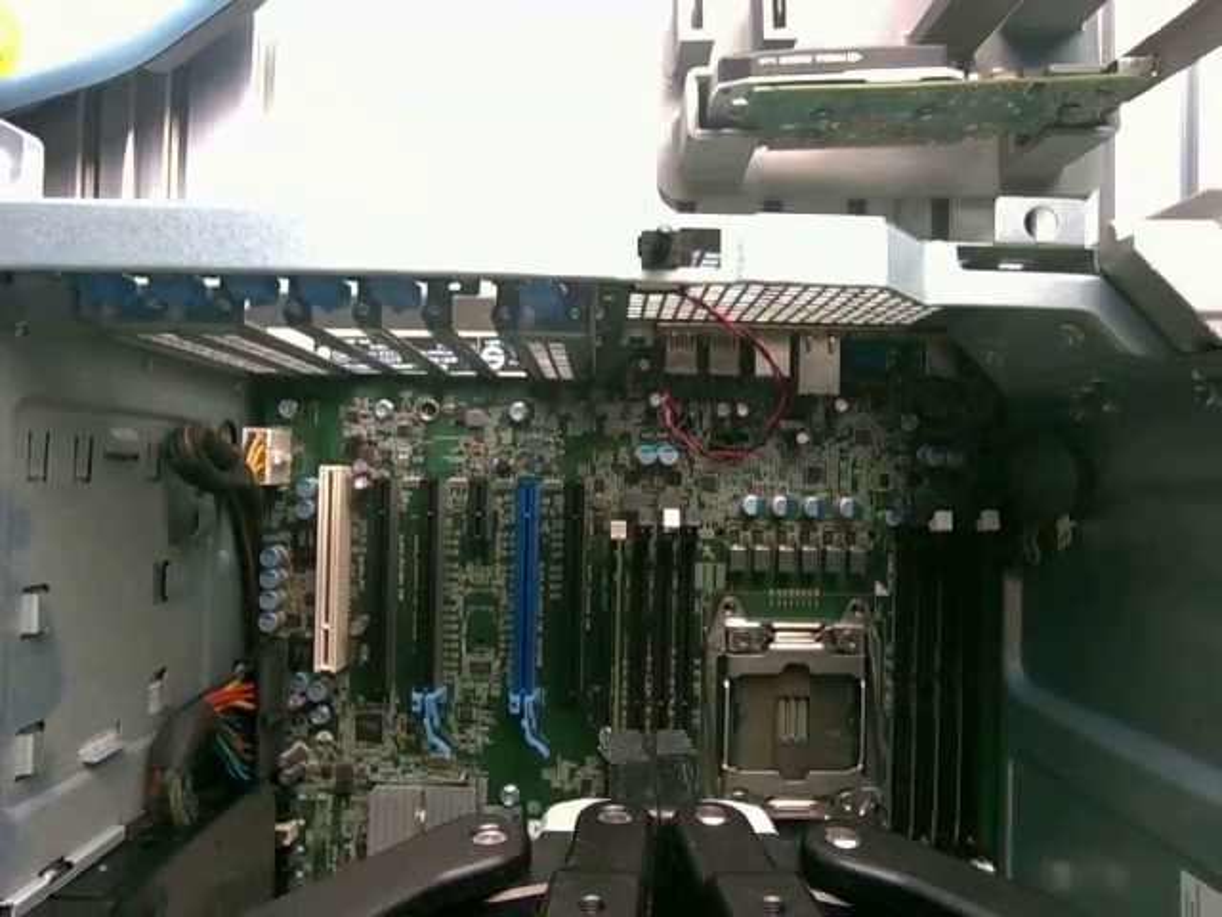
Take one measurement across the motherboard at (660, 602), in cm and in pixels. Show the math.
Actual span ≈ 28.0 cm
Endpoints: (264, 634), (904, 583)
Span in pixels = √((904 - 264)² + (634 - 583)²) = 642 px
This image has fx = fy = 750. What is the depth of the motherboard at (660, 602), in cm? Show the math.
Distance from the camera = focal length · actual span / span in pixels = 750 · 28.0 / 642 = 32.7 cm
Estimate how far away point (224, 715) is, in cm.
28.7
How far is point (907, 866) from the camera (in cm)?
8.4
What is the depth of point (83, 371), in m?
0.225
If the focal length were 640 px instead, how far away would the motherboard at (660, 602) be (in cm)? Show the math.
Distance from the camera = focal length · actual span / span in pixels = 640 · 28.0 / 642 = 27.9 cm
